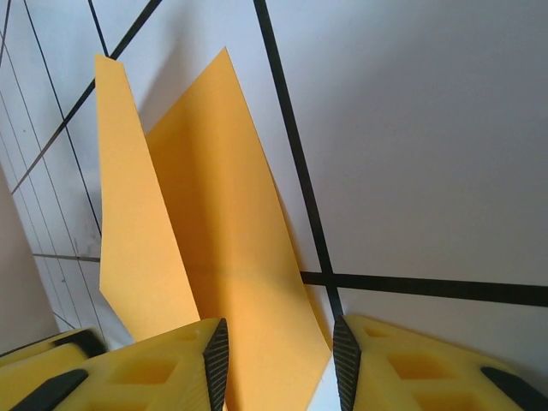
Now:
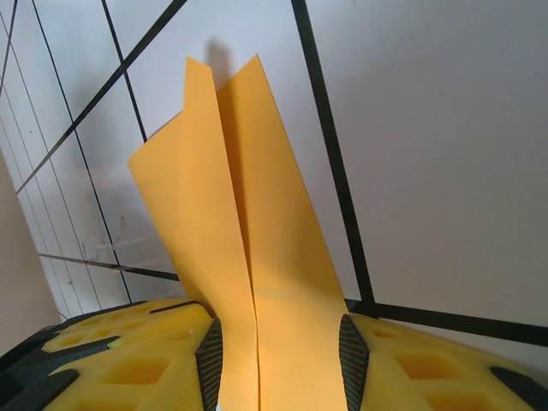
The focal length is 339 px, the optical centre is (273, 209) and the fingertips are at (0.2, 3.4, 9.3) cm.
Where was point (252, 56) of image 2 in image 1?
[220, 48]
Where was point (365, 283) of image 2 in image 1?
[324, 257]
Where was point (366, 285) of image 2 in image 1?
[326, 258]
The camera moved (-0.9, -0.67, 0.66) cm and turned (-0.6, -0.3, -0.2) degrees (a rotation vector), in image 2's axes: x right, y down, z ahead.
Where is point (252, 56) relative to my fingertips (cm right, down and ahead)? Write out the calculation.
Same point in image 1: (220, 48)
Lens distortion: small
Without the rotation = (220, 48) rotated by (0.6, 0.3, 0.2) degrees = (222, 44)
Parallax in x = 222 - 252 = -30 px
Pixels from centre = 222 - 273 = -51 px
Depth = (focal length × move right - pixels from centre × move ahead) / parallax = (339 × (-0.9) - (-51) × 0.66) / (-30) = (-305.1 - (-33.66)) / (-30) = -271.44 / (-30) = 9.0 cm
Right of the camera = (x - centre x) × depth / focal length = (252 - 273) × 9.0 / 339 = -0.6 cm
Down from the camera = (y - centre y) × depth / focal length = (56 - 209) × 9.0 / 339 = -4.1 cm
Offset = (right, down, depth) - fingertips = (-0.6, -4.1, 9.0) - (0.2, 3.4, 9.3) = (-0.8, -7.5, -0.3) cm
Between the fingers? no
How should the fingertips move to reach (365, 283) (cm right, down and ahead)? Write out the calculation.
Same point in image 1: (324, 257)
Lens distortion: small
Without the rotation = (324, 257) rotated by (0.6, 0.3, 0.2) degrees = (326, 254)
Parallax in x = 326 - 365 = -39 px
Pixels from centre = 326 - 273 = 53 px
Depth = (focal length × move right - pixels from centre × move ahead) / parallax = (339 × (-0.9) - 53 × 0.66) / (-39) = (-305.1 - 34.98) / (-39) = -340.08 / (-39) = 8.7 cm
Right of the camera = (x - centre x) × depth / focal length = (365 - 273) × 8.7 / 339 = 2.4 cm
Down from the camera = (y - centre y) × depth / focal length = (283 - 209) × 8.7 / 339 = 1.9 cm
Offset = (right, down, depth) - fingertips = (2.4, 1.9, 8.7) - (0.2, 3.4, 9.3) = (2.2, -1.5, -0.6) cm
Between the fingers? maybe
